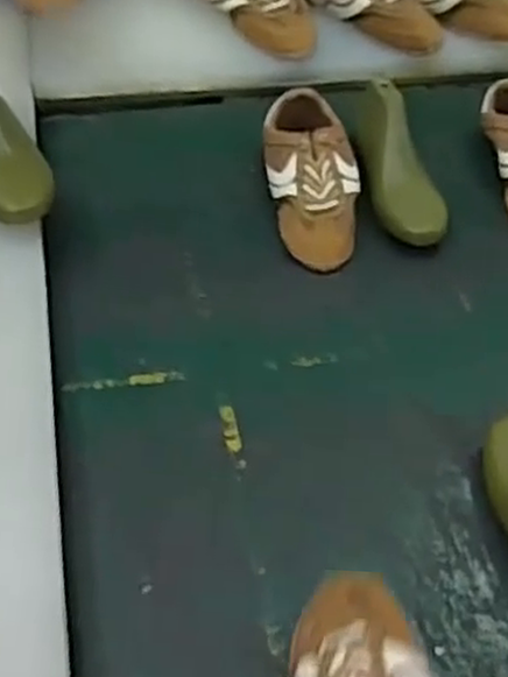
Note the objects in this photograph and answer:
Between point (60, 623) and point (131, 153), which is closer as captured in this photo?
point (60, 623)

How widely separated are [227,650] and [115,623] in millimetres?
86

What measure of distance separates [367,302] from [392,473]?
0.675ft

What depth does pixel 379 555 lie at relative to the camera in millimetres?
686

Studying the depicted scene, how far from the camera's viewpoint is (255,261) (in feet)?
2.926

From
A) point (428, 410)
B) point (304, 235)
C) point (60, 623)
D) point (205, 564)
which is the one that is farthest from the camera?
point (304, 235)

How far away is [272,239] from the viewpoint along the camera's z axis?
0.917 meters

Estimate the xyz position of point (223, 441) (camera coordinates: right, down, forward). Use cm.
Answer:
(-2.7, 9.0, 75.0)

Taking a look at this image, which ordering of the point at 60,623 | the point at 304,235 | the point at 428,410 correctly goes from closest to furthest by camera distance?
the point at 60,623
the point at 428,410
the point at 304,235

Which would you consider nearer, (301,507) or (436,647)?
(436,647)

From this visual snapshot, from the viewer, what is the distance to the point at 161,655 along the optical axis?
2.042ft

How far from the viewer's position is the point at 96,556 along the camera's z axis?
668 millimetres

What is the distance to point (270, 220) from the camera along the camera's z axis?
0.938 metres

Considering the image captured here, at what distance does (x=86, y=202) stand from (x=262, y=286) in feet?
0.792

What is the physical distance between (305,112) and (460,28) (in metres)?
0.273

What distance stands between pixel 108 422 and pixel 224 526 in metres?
0.146

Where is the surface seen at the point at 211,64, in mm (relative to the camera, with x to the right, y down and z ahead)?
(-52, -334, 1080)

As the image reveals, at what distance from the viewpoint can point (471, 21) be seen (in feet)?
3.627

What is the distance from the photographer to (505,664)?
0.625 metres

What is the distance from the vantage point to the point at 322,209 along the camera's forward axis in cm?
90.8

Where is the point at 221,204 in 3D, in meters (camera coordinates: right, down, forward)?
(-0.035, -0.148, 0.965)

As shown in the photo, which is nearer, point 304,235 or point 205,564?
point 205,564

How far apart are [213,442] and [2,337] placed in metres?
0.206
